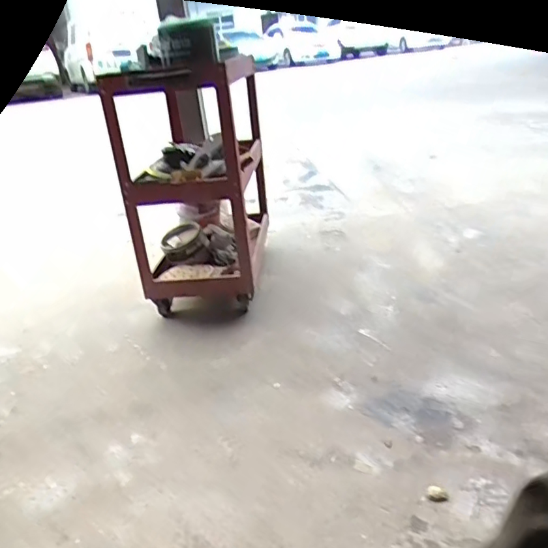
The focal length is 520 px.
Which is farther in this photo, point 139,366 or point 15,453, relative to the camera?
point 139,366

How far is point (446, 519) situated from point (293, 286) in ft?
2.840

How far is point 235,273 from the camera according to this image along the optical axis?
5.015 feet

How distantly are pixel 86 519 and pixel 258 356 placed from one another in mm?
543

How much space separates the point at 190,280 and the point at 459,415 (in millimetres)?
820

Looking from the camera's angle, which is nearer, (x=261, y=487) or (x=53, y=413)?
(x=261, y=487)

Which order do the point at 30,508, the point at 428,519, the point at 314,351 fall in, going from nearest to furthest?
the point at 428,519
the point at 30,508
the point at 314,351

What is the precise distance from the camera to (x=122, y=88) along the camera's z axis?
121.2 cm

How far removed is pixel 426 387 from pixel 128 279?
1046mm

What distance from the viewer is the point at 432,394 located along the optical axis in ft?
3.803

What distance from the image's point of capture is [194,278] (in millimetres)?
1548

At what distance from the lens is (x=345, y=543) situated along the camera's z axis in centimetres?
84.8

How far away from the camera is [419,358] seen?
1.283 m

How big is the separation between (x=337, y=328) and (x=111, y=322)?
674 millimetres

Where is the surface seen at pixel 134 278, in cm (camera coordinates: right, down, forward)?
(-47.3, 1.4, 174.4)

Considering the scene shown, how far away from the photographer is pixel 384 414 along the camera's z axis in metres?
1.107

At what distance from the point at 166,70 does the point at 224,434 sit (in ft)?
2.870

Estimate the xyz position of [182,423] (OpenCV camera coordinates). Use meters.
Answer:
(-0.201, 0.329, 1.138)

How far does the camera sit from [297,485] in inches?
37.79

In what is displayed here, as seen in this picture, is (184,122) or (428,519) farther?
(184,122)

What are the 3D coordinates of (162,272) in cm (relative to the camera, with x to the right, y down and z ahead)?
(-35.8, -0.5, 165.0)

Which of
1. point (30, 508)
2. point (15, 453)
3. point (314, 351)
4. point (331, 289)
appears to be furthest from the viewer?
point (331, 289)

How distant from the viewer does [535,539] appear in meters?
0.270
